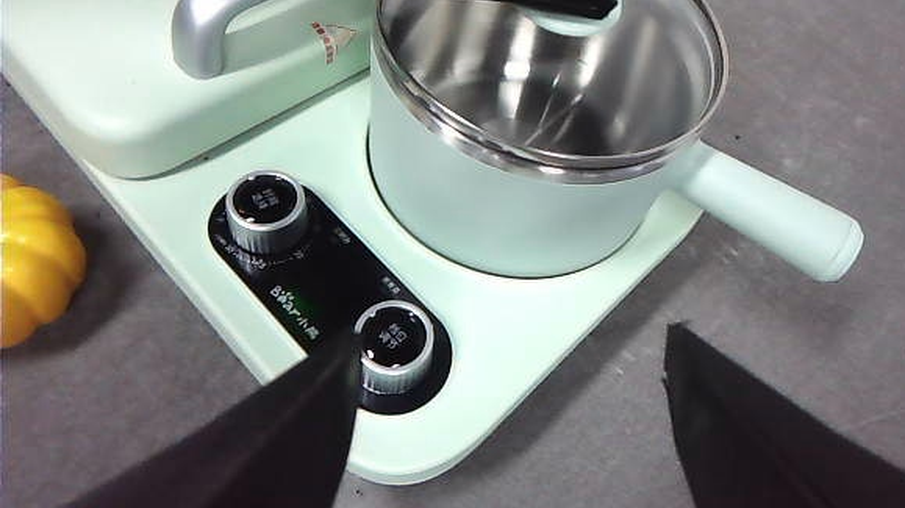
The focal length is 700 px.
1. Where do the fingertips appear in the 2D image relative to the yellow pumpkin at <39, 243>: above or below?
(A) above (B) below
B
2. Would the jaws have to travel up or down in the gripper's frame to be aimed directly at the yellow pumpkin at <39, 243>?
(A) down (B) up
A
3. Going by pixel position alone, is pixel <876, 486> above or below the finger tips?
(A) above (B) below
B
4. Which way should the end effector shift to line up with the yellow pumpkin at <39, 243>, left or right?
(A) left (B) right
A
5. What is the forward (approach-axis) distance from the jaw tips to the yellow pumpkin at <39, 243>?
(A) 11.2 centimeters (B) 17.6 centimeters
B
